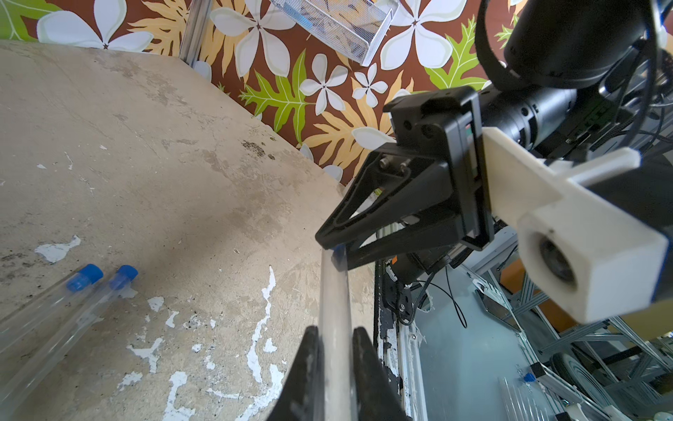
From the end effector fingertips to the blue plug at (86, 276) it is 25.2cm.
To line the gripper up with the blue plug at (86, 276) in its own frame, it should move 22.4cm left and 5.9cm down.
